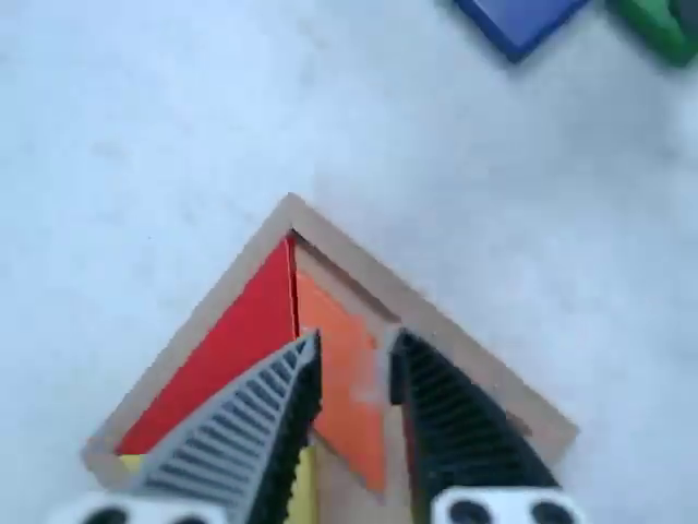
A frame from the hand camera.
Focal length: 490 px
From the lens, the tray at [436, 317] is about 16.3 centimeters away.
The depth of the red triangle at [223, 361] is 16.6 centimeters.
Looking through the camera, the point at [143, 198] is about 18.8 centimeters away.
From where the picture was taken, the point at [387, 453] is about 16.1 centimeters away.
